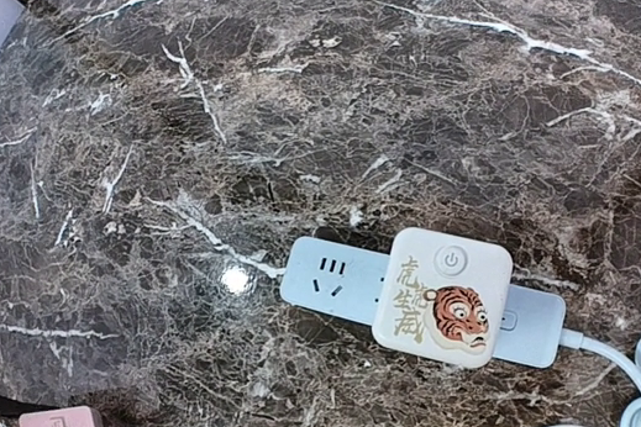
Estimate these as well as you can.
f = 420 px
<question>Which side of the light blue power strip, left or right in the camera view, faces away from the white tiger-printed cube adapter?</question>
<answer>Left</answer>
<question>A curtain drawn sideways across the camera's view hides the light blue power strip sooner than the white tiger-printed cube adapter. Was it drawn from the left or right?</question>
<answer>Left</answer>
